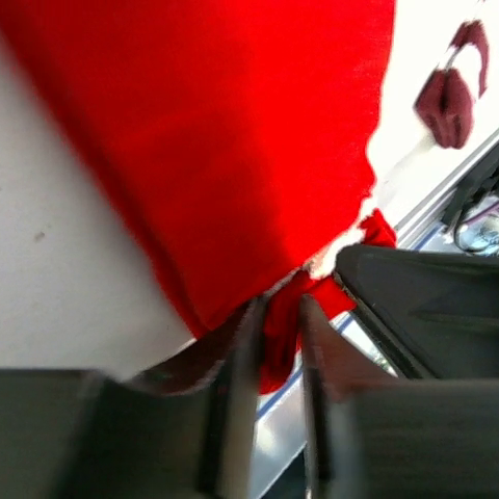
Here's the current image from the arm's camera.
The bright red fabric sock at (220, 119) appears at a camera distance of 0.080 meters.
The arm's lateral step to align the jaws with the bright red fabric sock at (220, 119) is 0.009 meters to the left.
